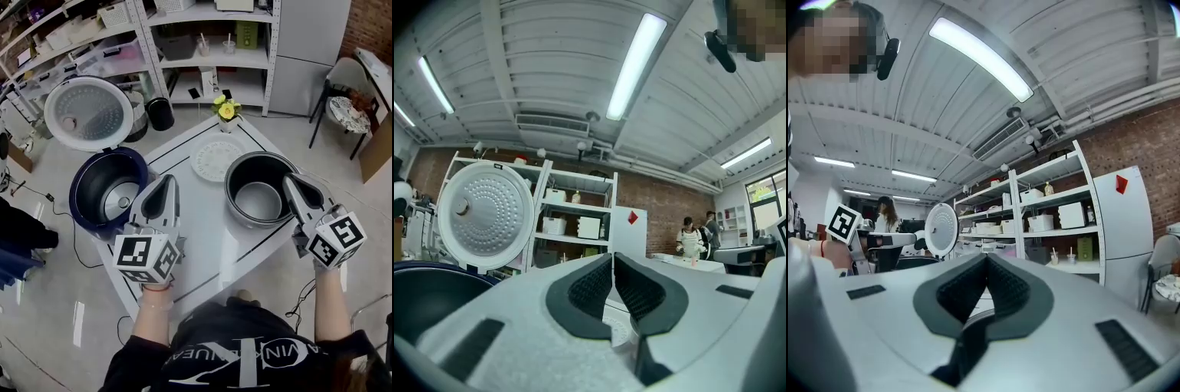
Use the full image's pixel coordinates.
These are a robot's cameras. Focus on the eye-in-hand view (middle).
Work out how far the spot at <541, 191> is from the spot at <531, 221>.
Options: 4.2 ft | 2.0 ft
4.2 ft

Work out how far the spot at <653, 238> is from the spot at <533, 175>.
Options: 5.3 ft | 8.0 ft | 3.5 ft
8.0 ft

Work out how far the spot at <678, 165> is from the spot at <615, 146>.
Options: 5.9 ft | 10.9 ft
5.9 ft

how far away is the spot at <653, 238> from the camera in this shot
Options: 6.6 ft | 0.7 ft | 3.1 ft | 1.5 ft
6.6 ft

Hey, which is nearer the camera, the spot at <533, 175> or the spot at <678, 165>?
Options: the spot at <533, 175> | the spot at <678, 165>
the spot at <533, 175>

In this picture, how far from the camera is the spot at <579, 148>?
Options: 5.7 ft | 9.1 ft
5.7 ft

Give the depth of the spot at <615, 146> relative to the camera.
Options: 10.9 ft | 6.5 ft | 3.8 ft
6.5 ft

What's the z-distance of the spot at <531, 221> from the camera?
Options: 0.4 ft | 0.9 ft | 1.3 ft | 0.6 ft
0.9 ft

